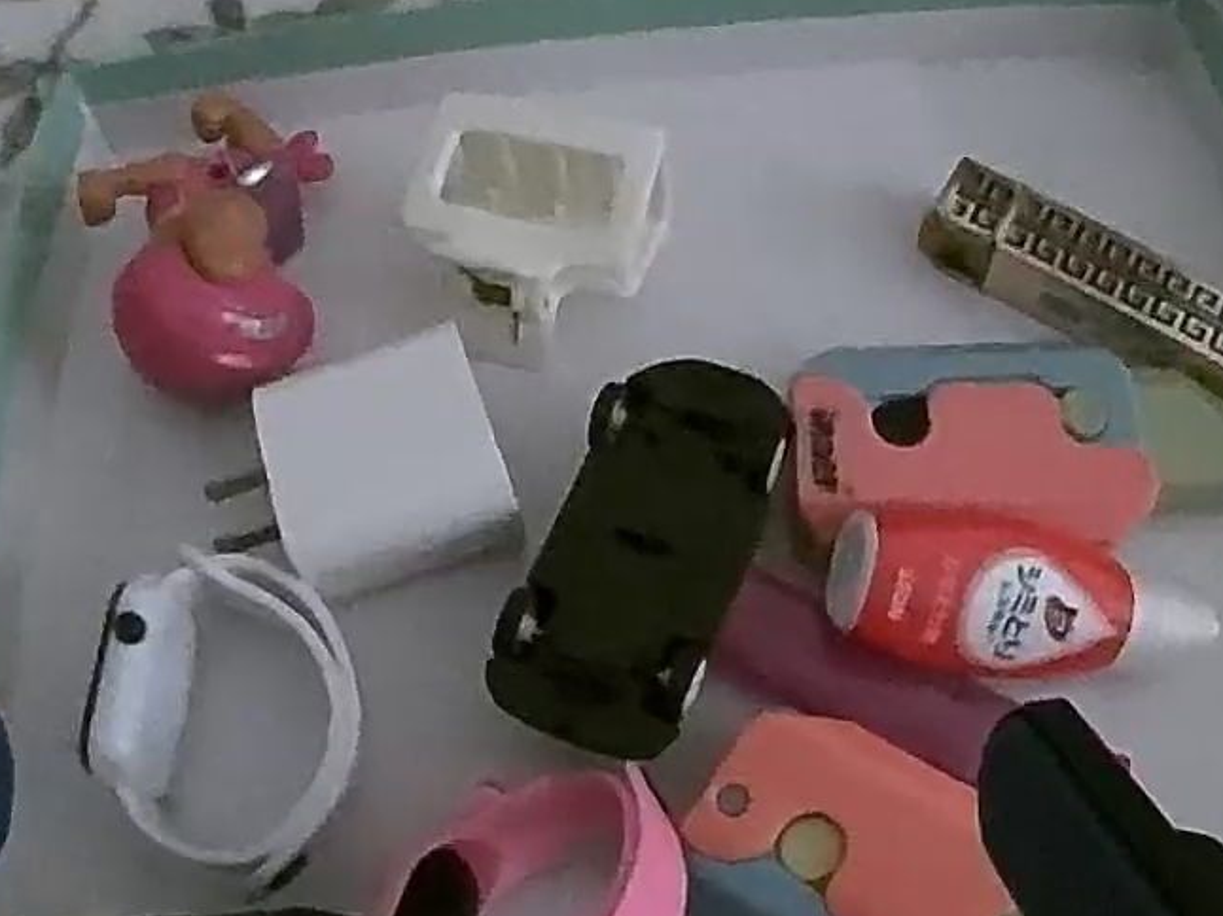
To put the red bottle at [996, 600] on the opposite side of the black toy car in the camera's view, should it be moved right or left?
left
Does nudging the red bottle at [996, 600] toward the right edge of the picture mean closing in on the black toy car sideways?
no
If a marble started at the white watch and rolled straight toward the left edge of the photo, would it cross the photo's centre line?
no
